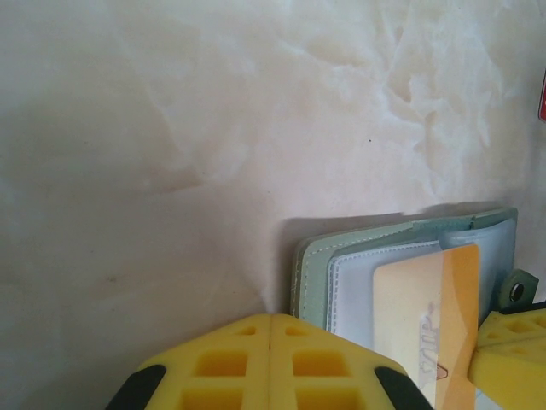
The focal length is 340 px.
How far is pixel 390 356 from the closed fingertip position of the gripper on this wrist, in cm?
4.6

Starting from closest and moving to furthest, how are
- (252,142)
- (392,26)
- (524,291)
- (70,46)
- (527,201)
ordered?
(70,46), (252,142), (392,26), (524,291), (527,201)

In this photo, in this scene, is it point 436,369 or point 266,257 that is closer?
point 266,257

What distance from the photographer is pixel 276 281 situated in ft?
0.311

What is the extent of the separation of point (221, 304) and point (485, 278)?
12.4 cm

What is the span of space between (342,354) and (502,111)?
0.533 feet

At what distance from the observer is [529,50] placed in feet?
0.578

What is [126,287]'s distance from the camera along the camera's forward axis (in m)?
0.071

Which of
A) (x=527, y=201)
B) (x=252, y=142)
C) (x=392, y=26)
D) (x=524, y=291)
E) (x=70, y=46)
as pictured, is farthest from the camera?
(x=527, y=201)

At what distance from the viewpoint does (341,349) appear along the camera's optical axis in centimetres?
7.0

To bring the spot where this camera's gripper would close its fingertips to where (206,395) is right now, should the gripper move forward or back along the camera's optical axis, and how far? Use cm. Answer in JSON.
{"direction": "back", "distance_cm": 3.5}

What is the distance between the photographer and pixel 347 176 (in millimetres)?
106

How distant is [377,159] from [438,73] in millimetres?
48

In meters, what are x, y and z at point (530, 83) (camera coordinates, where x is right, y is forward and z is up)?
(0.144, 0.182, 0.068)

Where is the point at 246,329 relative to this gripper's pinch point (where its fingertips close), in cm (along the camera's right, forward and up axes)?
(-0.6, -1.3, 0.5)

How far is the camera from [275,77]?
86mm

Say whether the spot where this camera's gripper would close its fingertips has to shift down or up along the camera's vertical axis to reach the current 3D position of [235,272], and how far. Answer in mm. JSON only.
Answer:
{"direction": "up", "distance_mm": 18}

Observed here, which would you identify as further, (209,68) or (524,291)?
(524,291)

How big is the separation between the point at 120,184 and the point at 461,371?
0.143m

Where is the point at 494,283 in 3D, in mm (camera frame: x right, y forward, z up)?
(106, 155, -35)

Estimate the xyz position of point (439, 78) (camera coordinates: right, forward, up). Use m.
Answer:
(0.068, 0.130, 0.051)

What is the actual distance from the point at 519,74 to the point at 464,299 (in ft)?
0.417

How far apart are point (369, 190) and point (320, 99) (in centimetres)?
3.6

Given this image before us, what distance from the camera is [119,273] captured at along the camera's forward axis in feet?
0.229

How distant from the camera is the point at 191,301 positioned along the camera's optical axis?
3.16 inches

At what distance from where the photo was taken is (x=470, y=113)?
5.82 inches

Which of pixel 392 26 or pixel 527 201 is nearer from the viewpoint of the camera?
pixel 392 26
